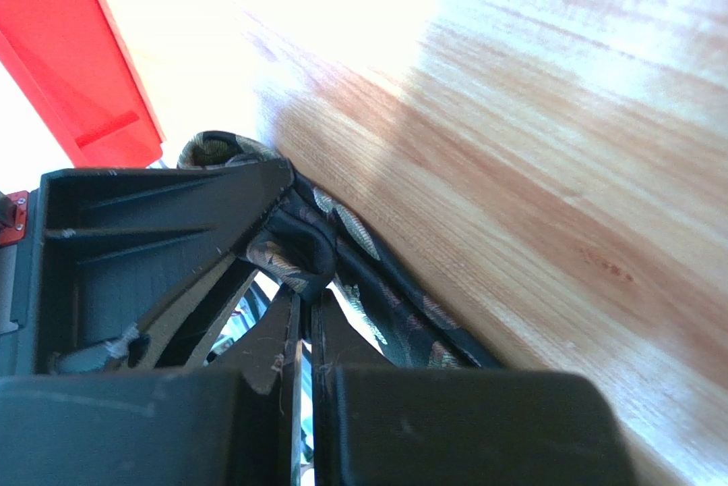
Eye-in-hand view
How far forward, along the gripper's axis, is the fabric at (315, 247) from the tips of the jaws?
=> The approach depth from the fingertips to the fabric at (315, 247) is about 0.6 centimetres.
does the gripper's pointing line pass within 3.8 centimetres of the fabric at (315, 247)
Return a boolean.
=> True
